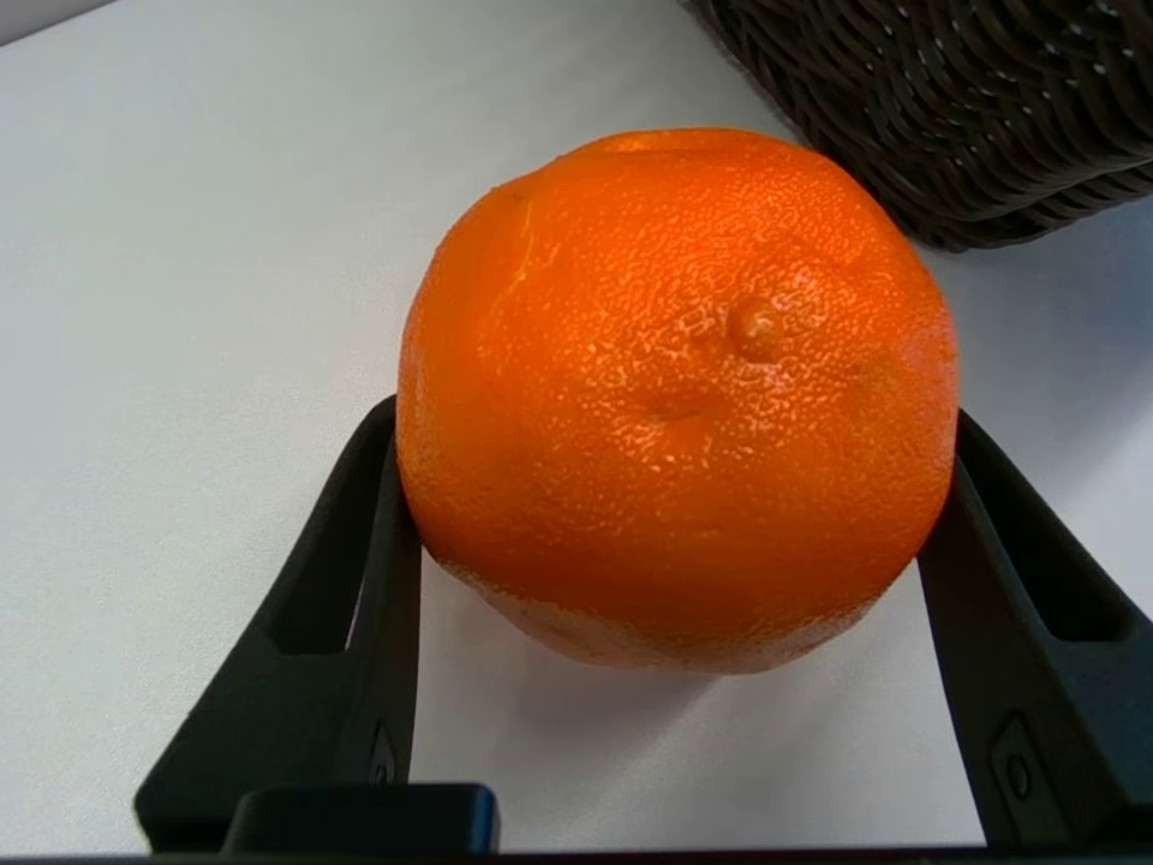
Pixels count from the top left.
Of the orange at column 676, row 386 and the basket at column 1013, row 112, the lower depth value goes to the orange.
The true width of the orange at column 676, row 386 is sixty-five millimetres.
